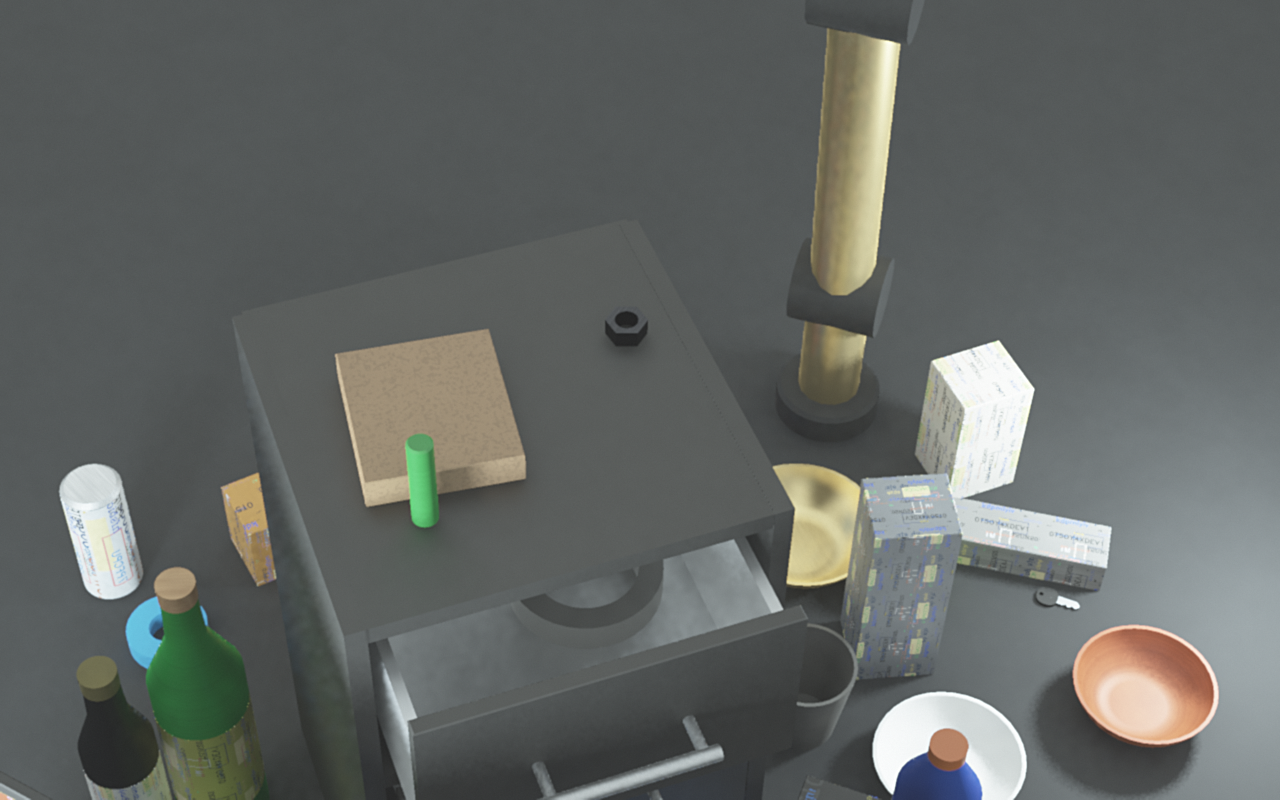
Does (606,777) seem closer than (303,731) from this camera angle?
Yes

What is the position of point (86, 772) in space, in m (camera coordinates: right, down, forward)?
(-0.435, 0.292, 1.691)

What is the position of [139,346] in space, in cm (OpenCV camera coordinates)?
(-50.5, -5.4, 217.4)

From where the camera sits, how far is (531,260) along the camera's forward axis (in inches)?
60.66

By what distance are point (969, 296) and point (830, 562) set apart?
0.396 metres

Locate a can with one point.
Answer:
(101, 531)

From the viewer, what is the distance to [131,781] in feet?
5.538

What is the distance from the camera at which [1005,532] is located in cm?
198.8

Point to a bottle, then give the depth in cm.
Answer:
(117, 739), 166.1 cm

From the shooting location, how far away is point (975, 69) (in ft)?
8.211

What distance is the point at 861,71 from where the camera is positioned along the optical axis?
68.73 inches

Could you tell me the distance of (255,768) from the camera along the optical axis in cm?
175.6

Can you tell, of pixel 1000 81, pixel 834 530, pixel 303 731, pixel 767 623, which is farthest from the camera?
pixel 1000 81

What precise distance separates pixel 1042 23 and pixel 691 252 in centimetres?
58.6

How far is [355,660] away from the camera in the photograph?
133.5 centimetres

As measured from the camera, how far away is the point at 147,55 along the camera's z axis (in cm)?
248.8

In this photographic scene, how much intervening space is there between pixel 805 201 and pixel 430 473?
1.085 m

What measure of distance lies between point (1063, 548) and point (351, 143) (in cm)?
92.3

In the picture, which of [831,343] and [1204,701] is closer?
[1204,701]
